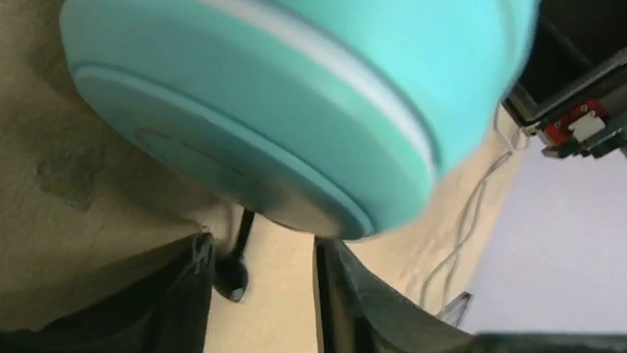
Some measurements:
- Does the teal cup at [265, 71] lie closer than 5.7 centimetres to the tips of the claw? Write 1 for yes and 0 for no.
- 0
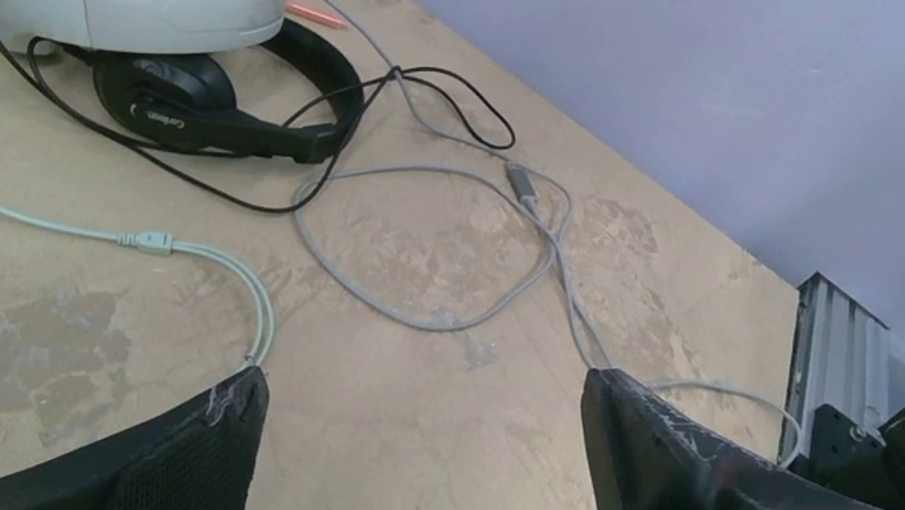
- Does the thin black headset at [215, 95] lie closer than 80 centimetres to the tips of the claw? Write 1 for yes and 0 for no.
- 1
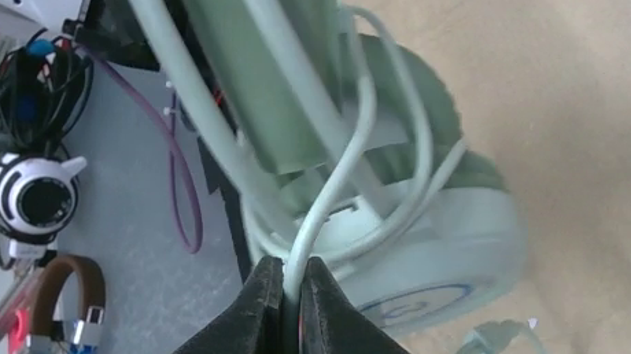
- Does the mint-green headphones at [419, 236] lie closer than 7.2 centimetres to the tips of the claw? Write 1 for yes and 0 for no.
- 1
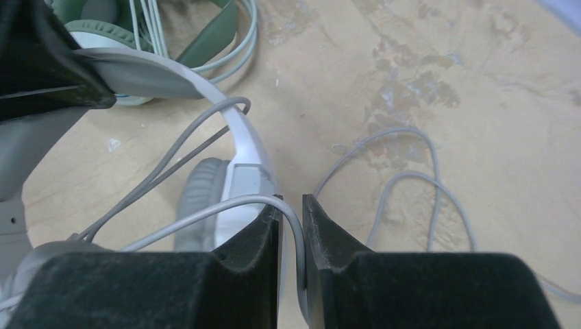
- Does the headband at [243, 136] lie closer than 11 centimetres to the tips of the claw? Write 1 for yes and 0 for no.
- 1
